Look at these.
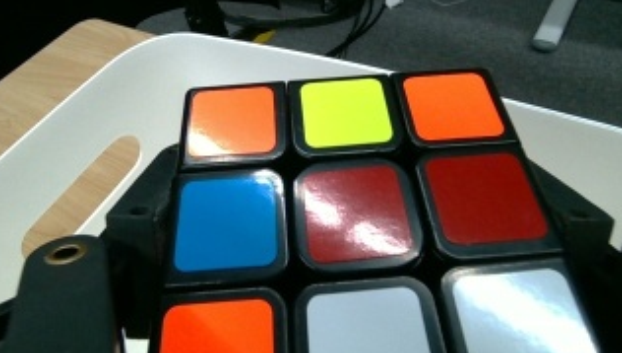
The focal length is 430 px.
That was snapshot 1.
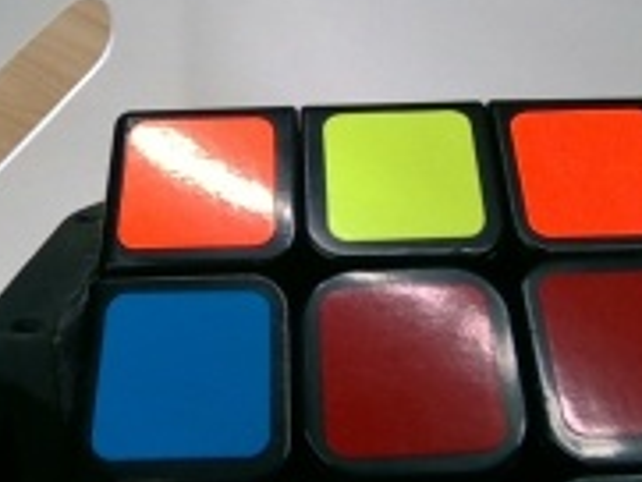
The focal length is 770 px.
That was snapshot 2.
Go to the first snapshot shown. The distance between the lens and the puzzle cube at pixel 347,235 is 7.2 cm.
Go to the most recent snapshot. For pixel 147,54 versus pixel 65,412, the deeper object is pixel 147,54.
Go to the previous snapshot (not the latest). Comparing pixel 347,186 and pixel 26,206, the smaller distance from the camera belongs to pixel 347,186.
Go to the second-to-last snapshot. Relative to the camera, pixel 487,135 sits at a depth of 8.3 cm.
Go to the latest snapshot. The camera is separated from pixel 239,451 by 6.8 cm.
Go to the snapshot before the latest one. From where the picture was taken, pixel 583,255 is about 7.4 cm away.
